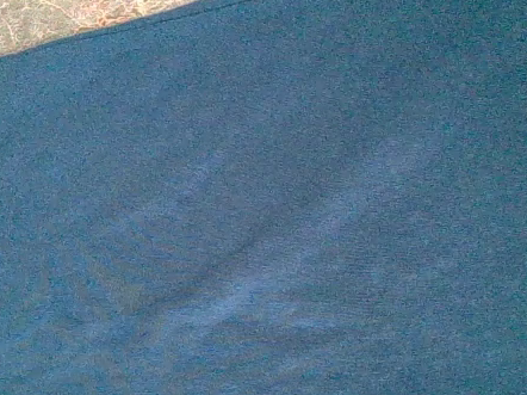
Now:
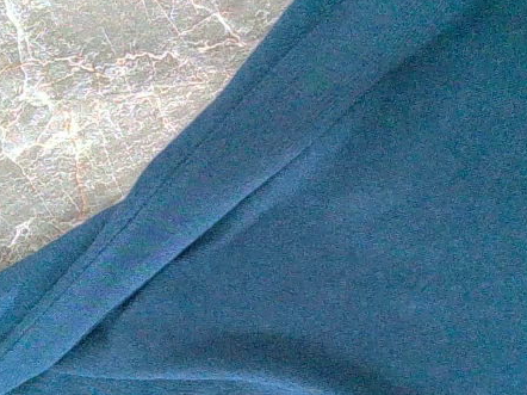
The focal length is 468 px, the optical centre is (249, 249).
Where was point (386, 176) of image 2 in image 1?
[473, 181]
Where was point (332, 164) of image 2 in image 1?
[423, 168]
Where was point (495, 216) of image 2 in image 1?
out of view
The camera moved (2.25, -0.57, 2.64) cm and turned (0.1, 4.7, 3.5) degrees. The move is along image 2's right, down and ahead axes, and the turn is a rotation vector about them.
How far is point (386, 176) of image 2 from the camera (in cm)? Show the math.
In image 1: (473, 181)
Lens distortion: small
Without the rotation = (473, 181) rotated by (-0.1, -4.7, -3.5) degrees = (423, 172)
Shift in x = 423 - 386 = 37 px
Pixels from centre = 423 - 249 = 174 px
Depth = (focal length × move right - pixels from centre × move ahead) / shift = (468 × 2.25 - 174 × 2.64) / 37 = (1053 - 459.36) / 37 = 593.64 / 37 = 16.0 cm
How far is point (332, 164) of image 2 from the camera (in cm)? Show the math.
In image 1: (423, 168)
Lens distortion: small
Without the rotation = (423, 168) rotated by (-0.1, -4.7, -3.5) degrees = (375, 162)
Shift in x = 375 - 332 = 43 px
Pixels from centre = 375 - 249 = 126 px
Depth = (focal length × move right - pixels from centre × move ahead) / shift = (468 × 2.25 - 126 × 2.64) / 43 = (1053 - 332.64) / 43 = 720.36 / 43 = 16.8 cm
